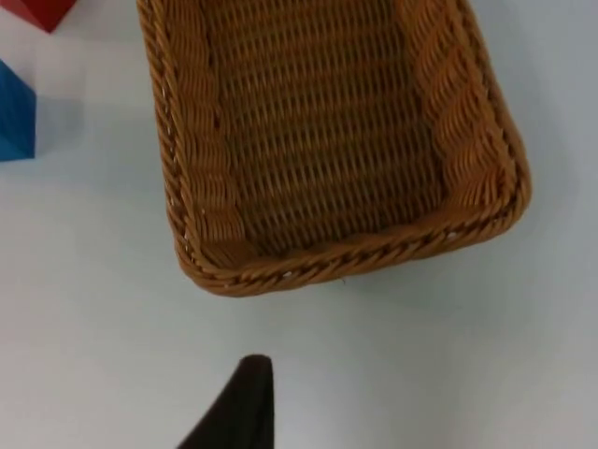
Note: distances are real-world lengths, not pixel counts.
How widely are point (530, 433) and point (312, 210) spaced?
181 mm

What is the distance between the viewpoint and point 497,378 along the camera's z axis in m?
0.338

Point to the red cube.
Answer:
(37,10)

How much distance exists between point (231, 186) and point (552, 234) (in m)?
0.203

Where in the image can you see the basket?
(328, 259)

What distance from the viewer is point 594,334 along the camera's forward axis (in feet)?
1.121

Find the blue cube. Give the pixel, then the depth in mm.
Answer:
(14, 116), 365 mm

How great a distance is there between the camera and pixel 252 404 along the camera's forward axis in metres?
0.091

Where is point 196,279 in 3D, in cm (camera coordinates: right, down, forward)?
(-5.3, 2.0, 29.5)

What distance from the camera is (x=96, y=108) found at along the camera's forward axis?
1.287 ft

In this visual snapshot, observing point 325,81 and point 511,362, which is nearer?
point 511,362

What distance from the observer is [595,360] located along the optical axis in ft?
1.109

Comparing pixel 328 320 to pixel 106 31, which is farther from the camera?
pixel 106 31

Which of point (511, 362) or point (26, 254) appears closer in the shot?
point (511, 362)

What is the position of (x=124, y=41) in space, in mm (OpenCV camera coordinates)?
(-122, -140, 405)

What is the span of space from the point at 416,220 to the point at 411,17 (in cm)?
13.3

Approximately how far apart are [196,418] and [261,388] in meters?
0.261

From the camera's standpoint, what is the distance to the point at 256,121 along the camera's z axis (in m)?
0.373

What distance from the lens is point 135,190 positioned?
0.376m

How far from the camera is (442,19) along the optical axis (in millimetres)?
338
